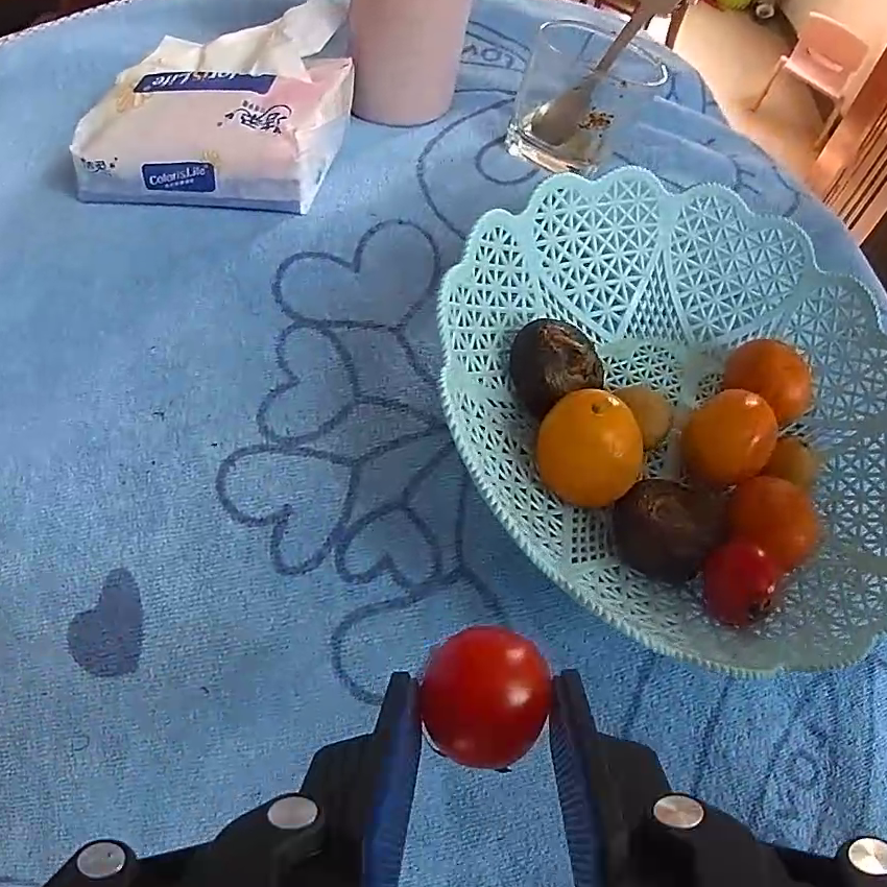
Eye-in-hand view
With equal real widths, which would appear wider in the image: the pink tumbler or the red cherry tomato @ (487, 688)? The red cherry tomato
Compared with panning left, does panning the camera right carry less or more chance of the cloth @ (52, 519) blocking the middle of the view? Less
